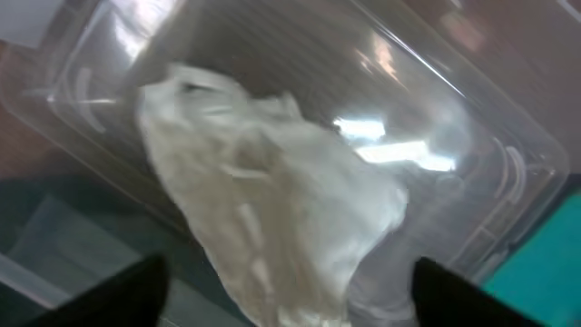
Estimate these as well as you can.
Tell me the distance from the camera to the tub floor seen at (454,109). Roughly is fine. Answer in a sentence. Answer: The picture puts the tub floor seen at (454,109) at a depth of 0.19 m.
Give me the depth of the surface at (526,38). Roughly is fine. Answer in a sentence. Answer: Seen from the camera, the surface at (526,38) lies at a depth of 0.19 m.
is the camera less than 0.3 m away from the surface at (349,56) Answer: yes
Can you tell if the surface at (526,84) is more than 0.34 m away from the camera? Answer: no
